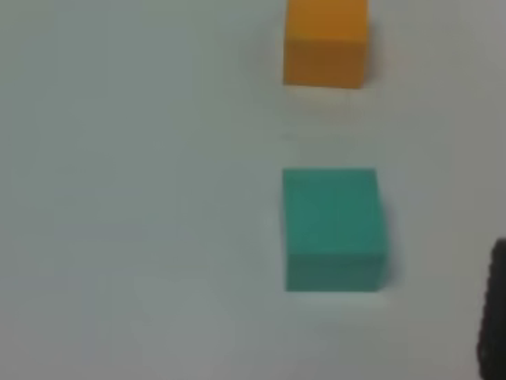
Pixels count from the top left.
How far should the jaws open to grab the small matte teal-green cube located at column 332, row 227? Just about 4.1 cm.
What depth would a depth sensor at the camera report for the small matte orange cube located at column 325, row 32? Around 41.4 cm.
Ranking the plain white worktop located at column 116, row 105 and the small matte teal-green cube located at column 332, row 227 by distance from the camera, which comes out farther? Probably the plain white worktop.
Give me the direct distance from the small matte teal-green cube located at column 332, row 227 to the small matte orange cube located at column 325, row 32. My estimate is 10.7 cm.
